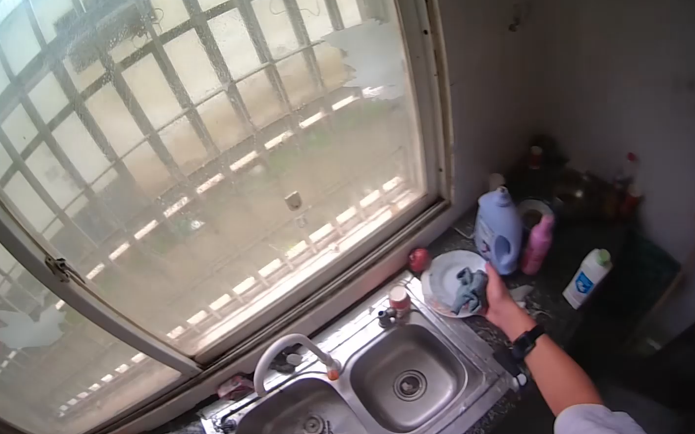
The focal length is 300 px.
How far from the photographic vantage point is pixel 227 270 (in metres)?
0.873

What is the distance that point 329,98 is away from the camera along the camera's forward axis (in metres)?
0.742

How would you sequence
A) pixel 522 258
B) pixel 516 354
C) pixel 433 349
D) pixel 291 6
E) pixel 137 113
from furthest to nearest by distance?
pixel 433 349 > pixel 522 258 > pixel 291 6 > pixel 137 113 > pixel 516 354

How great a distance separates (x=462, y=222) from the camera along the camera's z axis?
3.351 feet

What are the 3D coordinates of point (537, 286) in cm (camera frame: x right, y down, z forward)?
(60.0, 21.9, 80.0)

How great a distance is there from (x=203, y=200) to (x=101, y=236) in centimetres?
31.3

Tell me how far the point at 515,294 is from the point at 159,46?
3.647ft

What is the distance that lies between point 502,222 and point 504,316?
0.360 m

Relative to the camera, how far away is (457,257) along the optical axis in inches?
35.76

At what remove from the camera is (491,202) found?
0.774m

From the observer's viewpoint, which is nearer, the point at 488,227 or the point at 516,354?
the point at 516,354

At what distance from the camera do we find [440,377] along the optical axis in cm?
85.0

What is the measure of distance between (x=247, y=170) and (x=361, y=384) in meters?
0.758

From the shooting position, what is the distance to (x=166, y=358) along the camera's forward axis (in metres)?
0.661

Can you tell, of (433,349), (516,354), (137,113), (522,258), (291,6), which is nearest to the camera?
(516,354)

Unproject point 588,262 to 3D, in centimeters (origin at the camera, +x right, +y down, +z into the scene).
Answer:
(64.3, 12.2, 60.9)

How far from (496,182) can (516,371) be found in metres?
0.745

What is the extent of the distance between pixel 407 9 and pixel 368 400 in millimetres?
1125

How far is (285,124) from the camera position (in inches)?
28.90

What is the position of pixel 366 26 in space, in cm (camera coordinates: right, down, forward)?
(4.9, -45.8, 62.0)

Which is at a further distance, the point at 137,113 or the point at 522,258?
the point at 522,258

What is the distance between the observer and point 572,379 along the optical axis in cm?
32.3

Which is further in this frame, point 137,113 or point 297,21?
point 297,21
